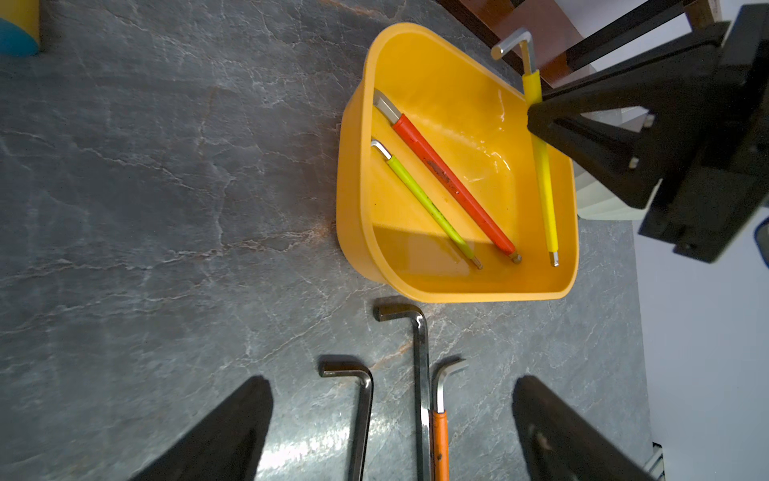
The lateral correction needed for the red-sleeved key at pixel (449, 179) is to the right.
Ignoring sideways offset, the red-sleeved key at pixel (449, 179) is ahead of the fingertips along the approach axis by 7.1 inches.
